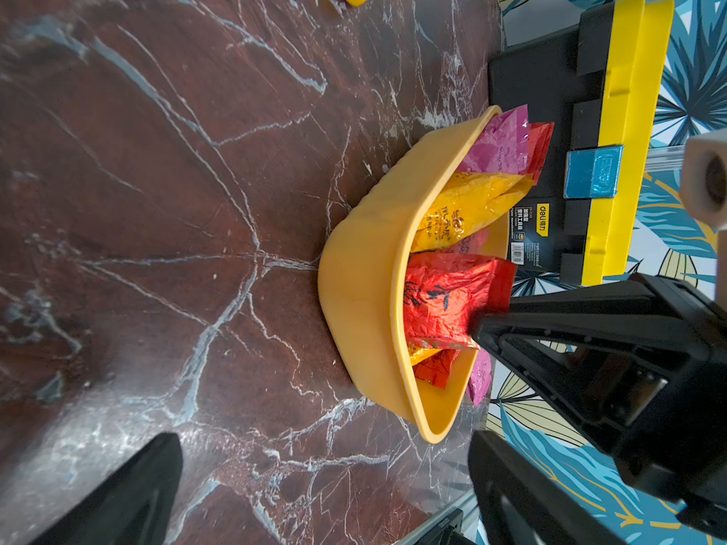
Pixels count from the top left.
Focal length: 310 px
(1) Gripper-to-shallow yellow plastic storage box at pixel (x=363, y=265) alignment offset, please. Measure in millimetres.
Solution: right by 20 / up by 19
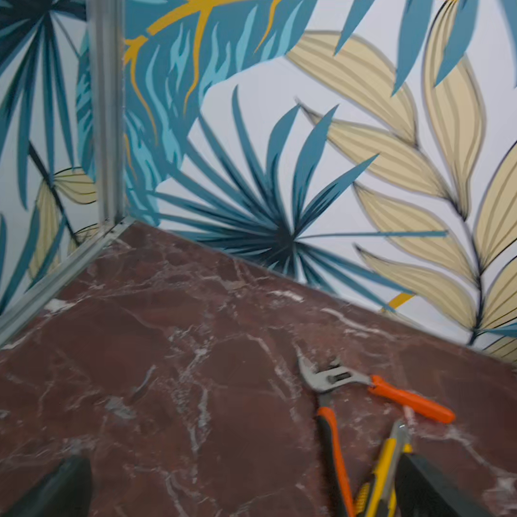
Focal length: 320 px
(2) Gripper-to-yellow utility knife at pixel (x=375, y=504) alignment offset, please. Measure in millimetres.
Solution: right by 125 / down by 220
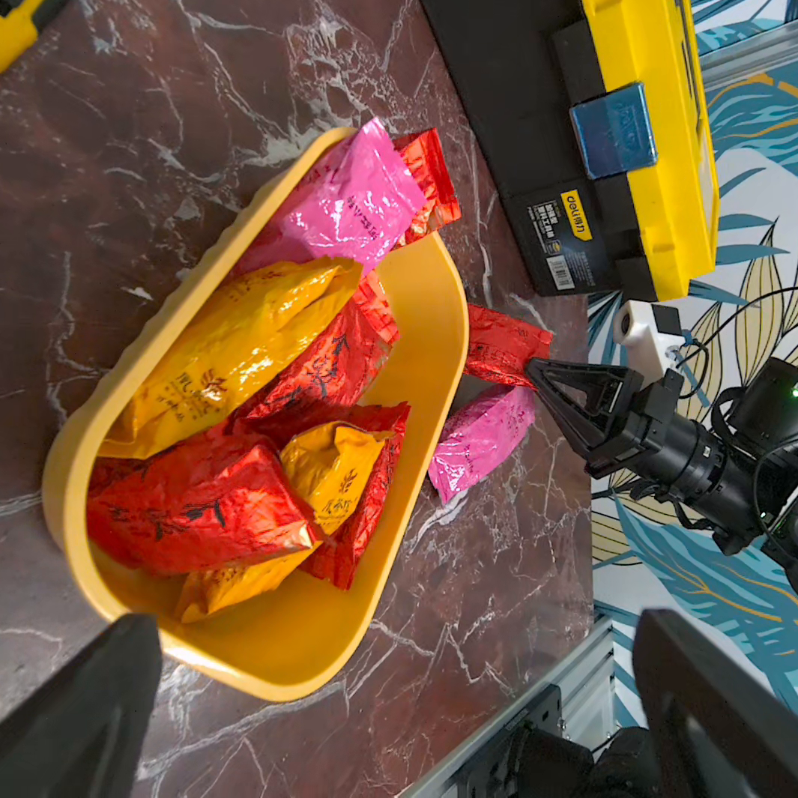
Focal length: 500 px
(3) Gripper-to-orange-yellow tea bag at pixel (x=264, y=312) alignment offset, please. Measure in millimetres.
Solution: left by 50 / up by 11
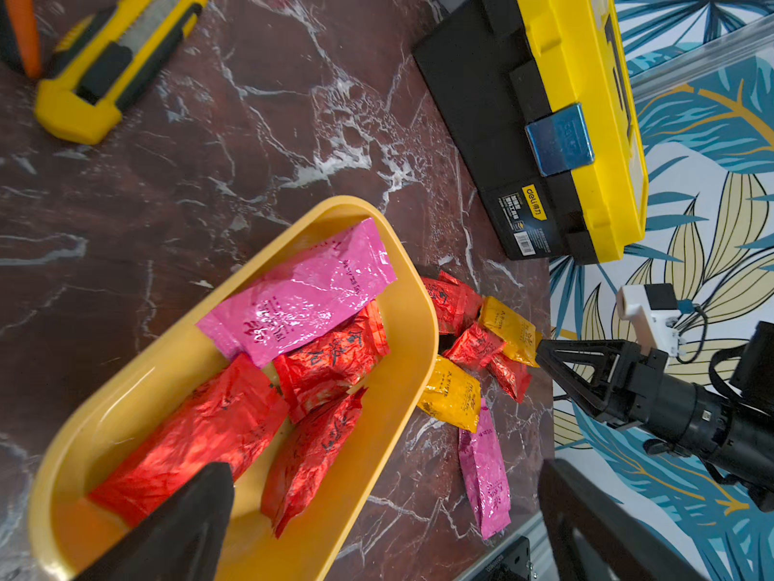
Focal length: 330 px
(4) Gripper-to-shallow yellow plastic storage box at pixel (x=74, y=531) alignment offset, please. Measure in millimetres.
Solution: left by 134 / down by 62
